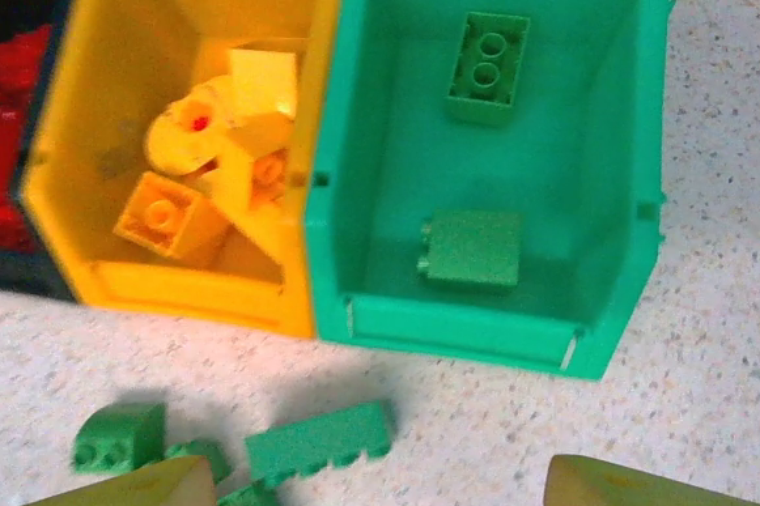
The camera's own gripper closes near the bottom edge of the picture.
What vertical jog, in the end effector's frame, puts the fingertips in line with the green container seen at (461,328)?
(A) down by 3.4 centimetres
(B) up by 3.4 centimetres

(A)

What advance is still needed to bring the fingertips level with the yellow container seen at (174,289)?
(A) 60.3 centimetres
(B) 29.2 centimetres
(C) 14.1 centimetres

(C)

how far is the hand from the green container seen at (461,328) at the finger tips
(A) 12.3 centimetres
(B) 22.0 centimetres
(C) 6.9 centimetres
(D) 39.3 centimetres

(A)

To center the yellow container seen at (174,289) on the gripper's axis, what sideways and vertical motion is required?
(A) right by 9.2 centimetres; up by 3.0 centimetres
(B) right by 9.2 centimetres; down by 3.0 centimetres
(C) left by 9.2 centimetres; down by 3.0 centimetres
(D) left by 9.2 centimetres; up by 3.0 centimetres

(C)

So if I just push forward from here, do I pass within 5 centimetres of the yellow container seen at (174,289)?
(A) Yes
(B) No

(B)

